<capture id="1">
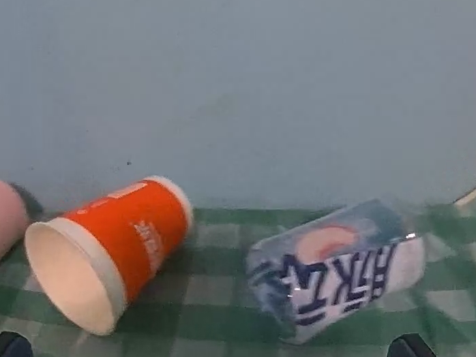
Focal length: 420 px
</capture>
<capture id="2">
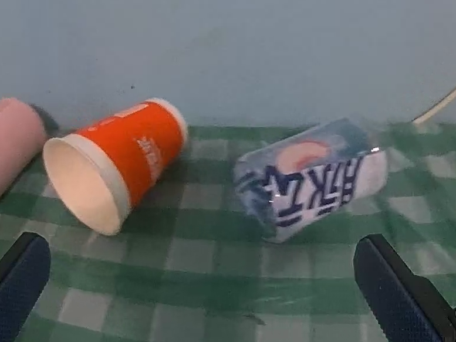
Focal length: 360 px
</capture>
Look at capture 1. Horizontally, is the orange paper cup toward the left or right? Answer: left
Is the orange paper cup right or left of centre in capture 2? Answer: left
